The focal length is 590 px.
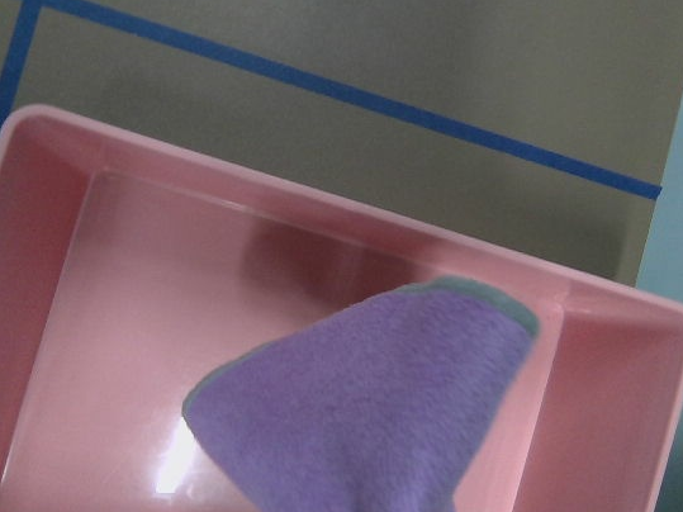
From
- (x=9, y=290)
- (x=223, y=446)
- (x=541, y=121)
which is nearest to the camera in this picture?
(x=223, y=446)

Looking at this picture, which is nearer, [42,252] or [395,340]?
[395,340]

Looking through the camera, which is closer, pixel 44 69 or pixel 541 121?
pixel 44 69

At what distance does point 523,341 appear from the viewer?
183 mm

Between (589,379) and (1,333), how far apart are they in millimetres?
316

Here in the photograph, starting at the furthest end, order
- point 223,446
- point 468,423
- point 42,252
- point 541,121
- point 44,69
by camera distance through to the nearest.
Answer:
point 541,121 > point 44,69 > point 42,252 > point 223,446 > point 468,423

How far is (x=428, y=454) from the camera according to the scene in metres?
0.16

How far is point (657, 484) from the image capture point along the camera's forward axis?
0.924ft

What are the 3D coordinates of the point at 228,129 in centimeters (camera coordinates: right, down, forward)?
(-6.6, -7.4, 34.5)

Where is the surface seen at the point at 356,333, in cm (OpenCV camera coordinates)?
(0.5, 2.6, 19.2)

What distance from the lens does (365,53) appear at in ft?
1.18

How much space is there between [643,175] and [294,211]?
0.24m

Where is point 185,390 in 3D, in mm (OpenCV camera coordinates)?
(-90, 78, 340)

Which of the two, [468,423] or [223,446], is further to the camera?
[223,446]

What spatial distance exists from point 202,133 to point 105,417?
6.76 inches

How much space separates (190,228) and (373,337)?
0.609 feet

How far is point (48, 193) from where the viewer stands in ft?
0.92

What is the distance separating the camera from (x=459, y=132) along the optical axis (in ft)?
1.21

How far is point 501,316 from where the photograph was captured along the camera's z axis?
7.08 inches

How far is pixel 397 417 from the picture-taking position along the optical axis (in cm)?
16.6

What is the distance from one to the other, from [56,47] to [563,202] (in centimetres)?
31.9

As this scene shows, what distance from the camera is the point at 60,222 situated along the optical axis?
12.05 inches

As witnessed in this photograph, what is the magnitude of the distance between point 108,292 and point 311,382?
7.43 inches
